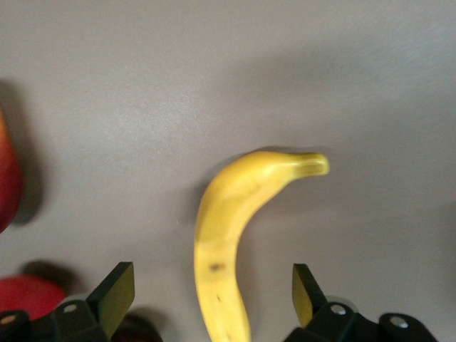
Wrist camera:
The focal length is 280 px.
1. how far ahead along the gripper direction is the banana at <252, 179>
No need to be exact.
3 centimeters
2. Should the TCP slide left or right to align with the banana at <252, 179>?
right
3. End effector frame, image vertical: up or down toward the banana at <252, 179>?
up
